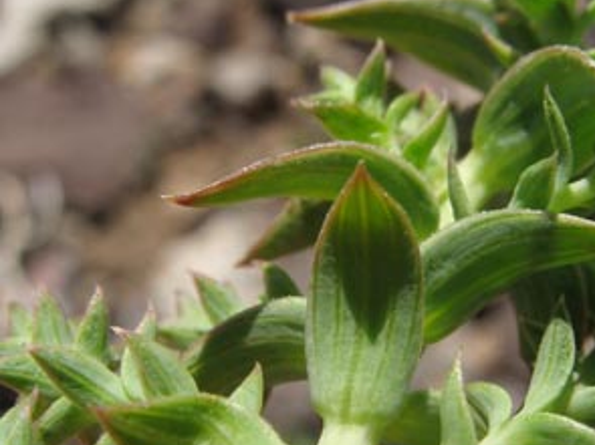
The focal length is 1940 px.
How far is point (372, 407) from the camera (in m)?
0.11
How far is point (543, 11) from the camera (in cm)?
12.8
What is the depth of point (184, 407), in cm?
10.6
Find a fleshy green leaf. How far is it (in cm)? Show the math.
Position in the image: (323, 180)
Endpoints: (172, 196), (424, 182)
Size in pixels = √((424 - 172)² + (196 - 182)²) = 252 px
True size ≈ 1.5 cm
Distance = focal length · true size / size in pixels = 1940 · 1.5 / 252 = 11.5 cm
